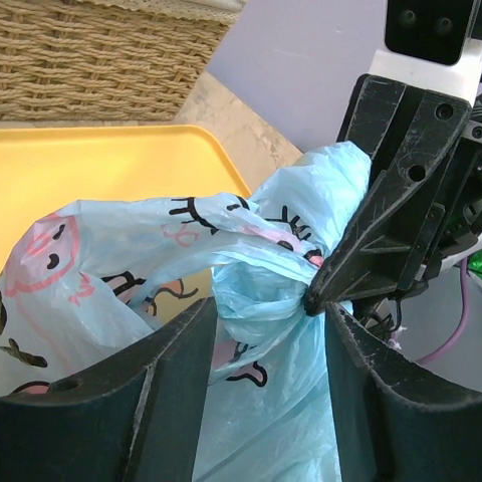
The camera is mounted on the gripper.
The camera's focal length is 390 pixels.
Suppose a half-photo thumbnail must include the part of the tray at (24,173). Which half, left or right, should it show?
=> Left.
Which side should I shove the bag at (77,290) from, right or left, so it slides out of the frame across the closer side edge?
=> Right.
